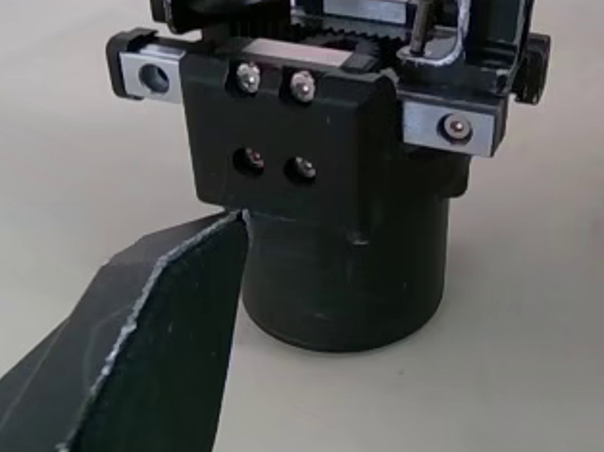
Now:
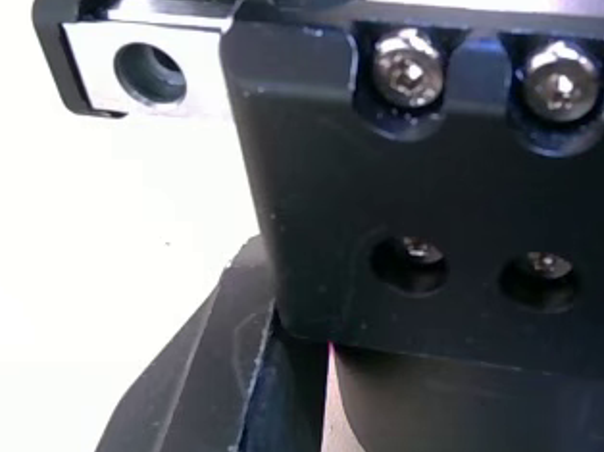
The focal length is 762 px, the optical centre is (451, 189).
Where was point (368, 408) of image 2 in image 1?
[264, 274]
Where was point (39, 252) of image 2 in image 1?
[72, 216]
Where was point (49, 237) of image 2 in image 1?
[78, 208]
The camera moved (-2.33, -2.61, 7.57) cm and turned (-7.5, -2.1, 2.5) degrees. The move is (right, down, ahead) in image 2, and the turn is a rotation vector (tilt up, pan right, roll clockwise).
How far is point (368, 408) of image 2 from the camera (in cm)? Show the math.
Same point in image 1: (264, 274)
Lens distortion: small
With the camera's turn undone = (264, 274) rotated by (7.5, 2.1, -2.5) degrees = (296, 181)
Parallax in y = 181 - 408 = -227 px
Pixels from centre = 181 - 189 = -8 px
Depth = (focal length * move down - pixels from centre * move ahead) / parallax = (762 * (-2.61) - (-8) * 7.57) / (-227) = (-1988.82 - (-60.56)) / (-227) = -1928.26 / (-227) = 8.5 cm
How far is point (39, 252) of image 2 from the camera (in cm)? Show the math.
Same point in image 1: (72, 216)
Lens distortion: small
With the camera's turn undone = (72, 216) rotated by (7.5, 2.1, -2.5) degrees = (105, 132)
Parallax in y = 132 - 252 = -120 px
Pixels from centre = 132 - 189 = -57 px
Depth = (focal length * move down - pixels from centre * move ahead) / parallax = (762 * (-2.61) - (-57) * 7.57) / (-120) = (-1988.82 - (-431.49)) / (-120) = -1557.33 / (-120) = 13.0 cm
